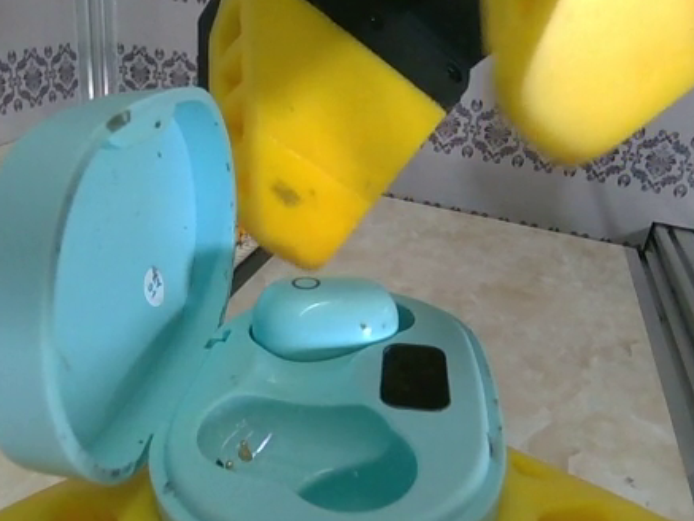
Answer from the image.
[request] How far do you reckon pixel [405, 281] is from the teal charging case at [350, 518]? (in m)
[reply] 0.47
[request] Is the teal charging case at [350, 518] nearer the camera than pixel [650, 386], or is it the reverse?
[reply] teal charging case at [350, 518]
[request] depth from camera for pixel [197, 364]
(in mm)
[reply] 87
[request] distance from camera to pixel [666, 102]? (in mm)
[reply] 70
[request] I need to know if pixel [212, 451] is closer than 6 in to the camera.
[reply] Yes.
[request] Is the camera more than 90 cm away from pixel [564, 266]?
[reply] No.
